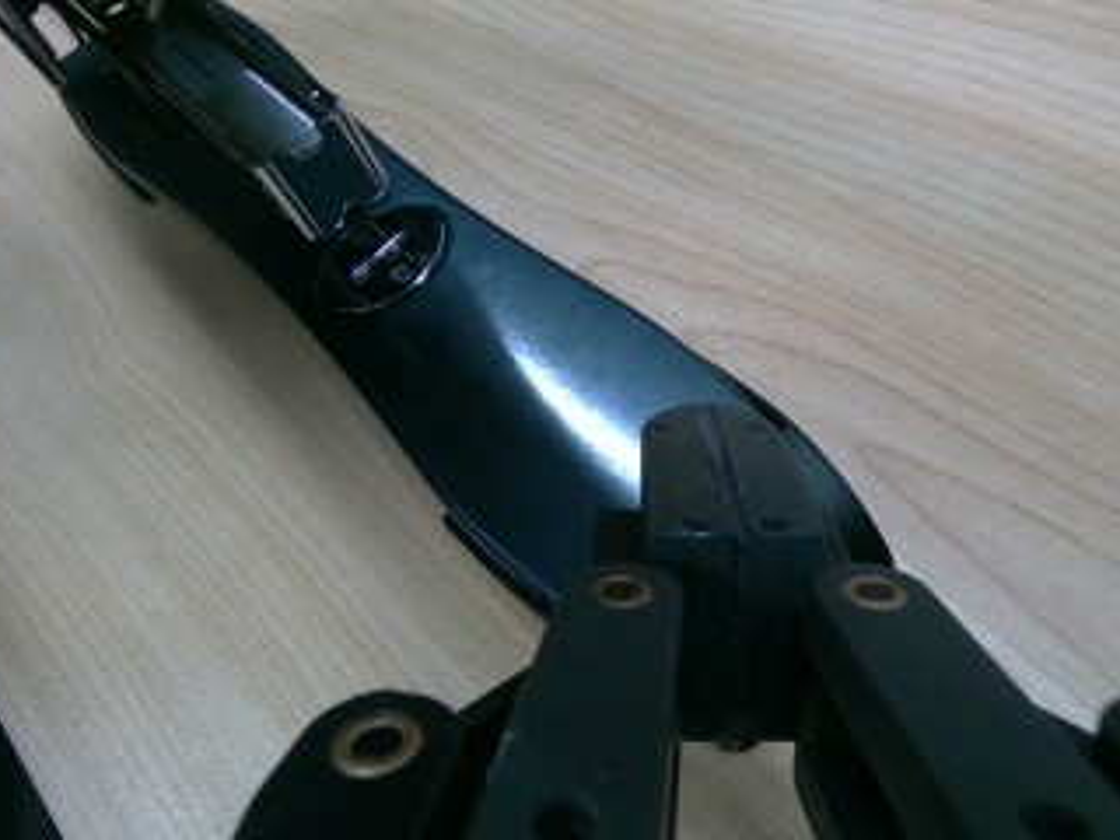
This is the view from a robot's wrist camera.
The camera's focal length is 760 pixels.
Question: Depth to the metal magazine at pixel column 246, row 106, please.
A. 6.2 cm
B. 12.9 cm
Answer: B. 12.9 cm

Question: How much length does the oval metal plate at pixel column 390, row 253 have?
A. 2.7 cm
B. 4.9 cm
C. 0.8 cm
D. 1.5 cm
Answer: A. 2.7 cm

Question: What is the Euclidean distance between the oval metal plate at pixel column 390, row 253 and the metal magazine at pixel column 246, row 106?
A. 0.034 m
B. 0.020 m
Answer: A. 0.034 m

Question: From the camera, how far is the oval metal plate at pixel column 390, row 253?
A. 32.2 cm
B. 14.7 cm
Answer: B. 14.7 cm

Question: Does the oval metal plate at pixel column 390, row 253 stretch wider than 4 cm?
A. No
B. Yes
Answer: A. No

